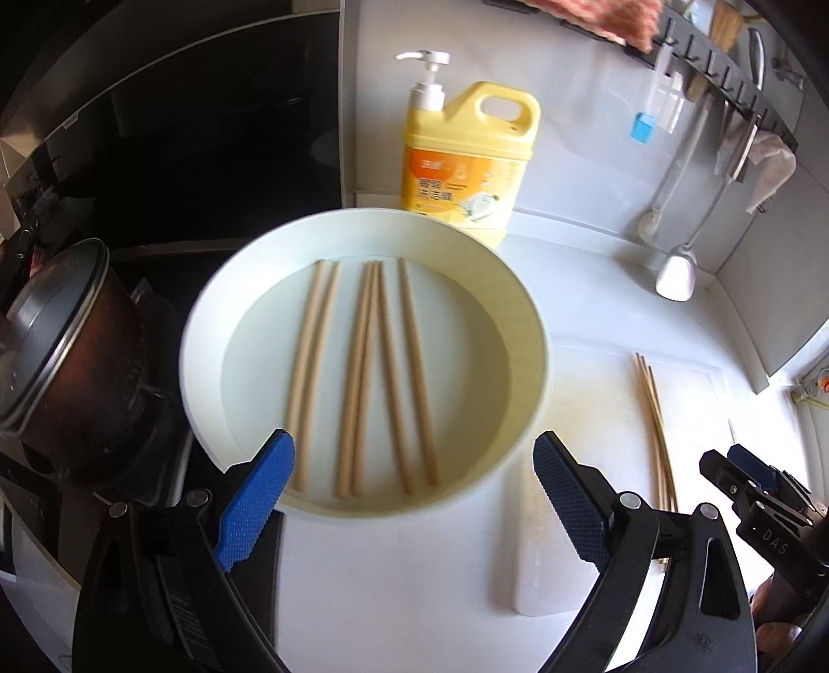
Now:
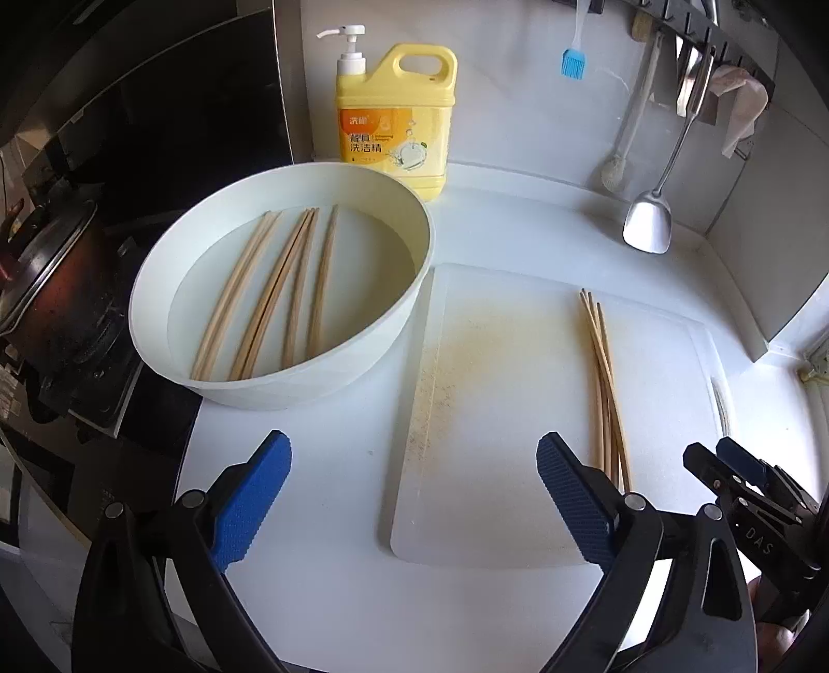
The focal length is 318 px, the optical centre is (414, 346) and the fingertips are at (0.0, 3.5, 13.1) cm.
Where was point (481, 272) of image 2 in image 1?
[555, 340]
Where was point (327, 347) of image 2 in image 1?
[440, 439]
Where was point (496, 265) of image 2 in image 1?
[563, 329]
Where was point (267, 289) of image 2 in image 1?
[353, 359]
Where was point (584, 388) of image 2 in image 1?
[646, 450]
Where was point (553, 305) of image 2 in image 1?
[617, 372]
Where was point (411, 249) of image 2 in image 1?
[494, 316]
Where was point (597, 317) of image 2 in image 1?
[650, 381]
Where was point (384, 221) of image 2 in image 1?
[459, 282]
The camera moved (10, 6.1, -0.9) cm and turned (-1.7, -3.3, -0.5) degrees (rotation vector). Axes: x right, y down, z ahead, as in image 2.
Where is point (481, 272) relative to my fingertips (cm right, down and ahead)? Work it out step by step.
In image 1: (555, 340)
Lens distortion: too large to triangulate
Estimated depth ≈ 31.5 cm
Right of the camera ≈ 6.8 cm
Down from the camera ≈ -7.6 cm
From the fingertips = (right, down, depth) - fingertips = (6.8, -7.6, 31.5) - (0.0, 3.5, 13.1) = (6.8, -11.1, 18.4) cm
Would the fingertips close on that exact spot? no
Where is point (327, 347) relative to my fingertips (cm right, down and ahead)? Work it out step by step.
In image 1: (440, 439)
Lens distortion: small
With the camera's turn undone = (440, 439) rotated by (1.7, 3.3, 0.5) degrees = (457, 430)
Parallax in x = 457 - 327 = 130 px
Pixels from centre = 457 - 414 = 43 px
Depth = (focal length × move right - pixels from centre × move ahead) / parallax = (318 × 10 - 43 × (-0.9)) / 130 = (3180 - (-38.7)) / 130 = 3218.7 / 130 = 24.8 cm
Right of the camera ≈ -7.0 cm
Down from the camera ≈ 0.1 cm
From the fingertips = (right, down, depth) - fingertips = (-7.0, 0.1, 24.8) - (0.0, 3.5, 13.1) = (-7.0, -3.4, 11.7) cm
Would the fingertips close on that exact spot? no
